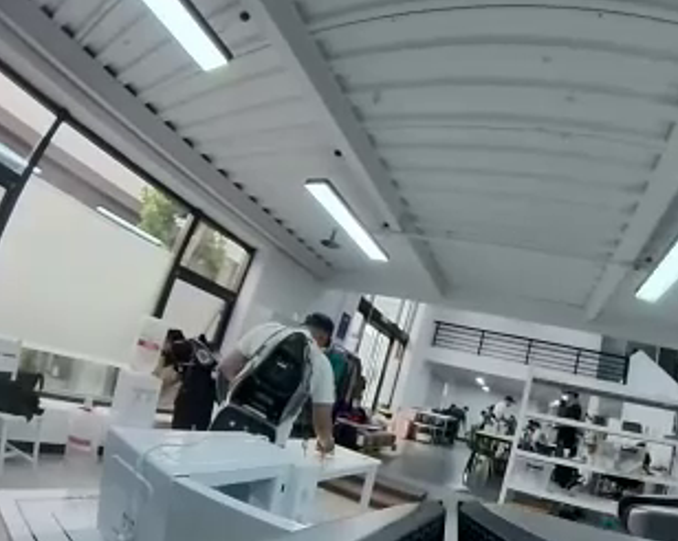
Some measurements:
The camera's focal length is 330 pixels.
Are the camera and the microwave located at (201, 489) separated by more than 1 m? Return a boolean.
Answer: False
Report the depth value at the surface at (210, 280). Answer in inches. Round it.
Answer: 168 in or so.
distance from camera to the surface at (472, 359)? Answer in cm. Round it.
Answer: The camera is 495 cm from the surface at (472, 359).
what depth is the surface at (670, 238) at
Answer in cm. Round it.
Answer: Roughly 176 cm.
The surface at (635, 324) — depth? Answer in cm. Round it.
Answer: Maybe 295 cm.
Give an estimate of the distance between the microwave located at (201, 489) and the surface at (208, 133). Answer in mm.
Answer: About 3141 mm, straight-line.
